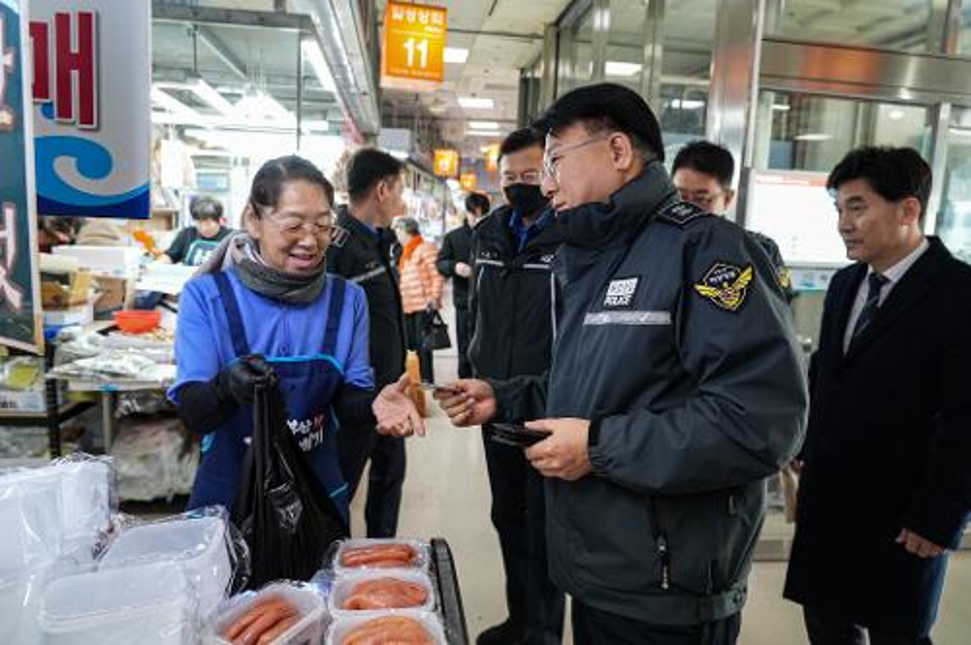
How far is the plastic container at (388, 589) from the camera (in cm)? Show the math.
Endpoints: (328, 596), (433, 591)
Real size ~ 18.3 cm
Size in pixels = sqrt((433 - 328)**2 + (596 - 591)**2) = 105 px
Focal length ~ 650 px
Depth = focal length * real size / size in pixels = 650 * 18.3 / 105 = 113.3 cm
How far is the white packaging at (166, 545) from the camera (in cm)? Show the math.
Endpoints: (99, 565), (231, 565)
Real size ~ 19.9 cm
Size in pixels = 231 - 99 = 132 px
Depth = focal length * real size / size in pixels = 650 * 19.9 / 132 = 98.0 cm
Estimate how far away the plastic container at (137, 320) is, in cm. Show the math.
Endpoints: (114, 321), (161, 321)
Real size ~ 27.5 cm
Size in pixels = 161 - 114 = 47 px
Depth = focal length * real size / size in pixels = 650 * 27.5 / 47 = 380.3 cm
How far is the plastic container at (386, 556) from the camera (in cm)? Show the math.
Endpoints: (333, 557), (428, 553)
Real size ~ 18.3 cm
Size in pixels = sqrt((428 - 333)**2 + (557 - 553)**2) = 95 px
Depth = focal length * real size / size in pixels = 650 * 18.3 / 95 = 125.2 cm
